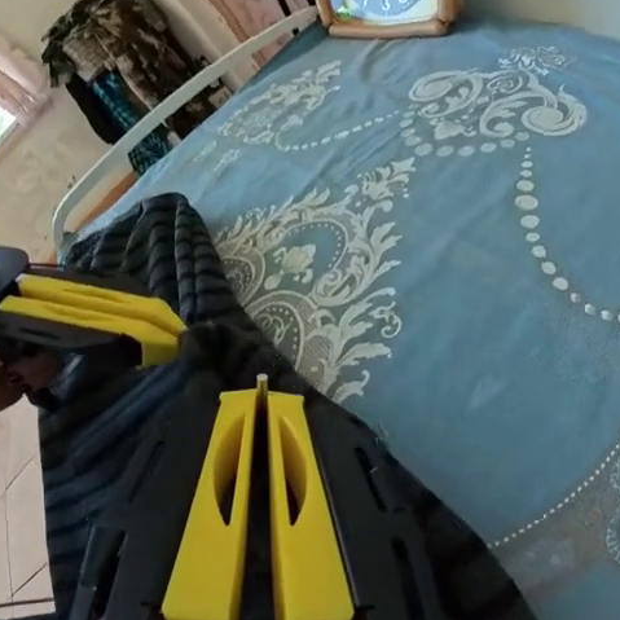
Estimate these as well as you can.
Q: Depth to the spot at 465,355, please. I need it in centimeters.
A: The depth is 24.0cm.
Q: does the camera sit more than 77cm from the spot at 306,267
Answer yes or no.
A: no
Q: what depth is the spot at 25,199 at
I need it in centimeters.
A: The spot at 25,199 sits about 243.1cm away.
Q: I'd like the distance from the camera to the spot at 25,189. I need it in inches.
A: 94.3in or so.
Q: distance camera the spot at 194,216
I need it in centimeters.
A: About 43.3cm from the camera.
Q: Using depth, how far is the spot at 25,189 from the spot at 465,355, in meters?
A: My estimate is 3.394m.
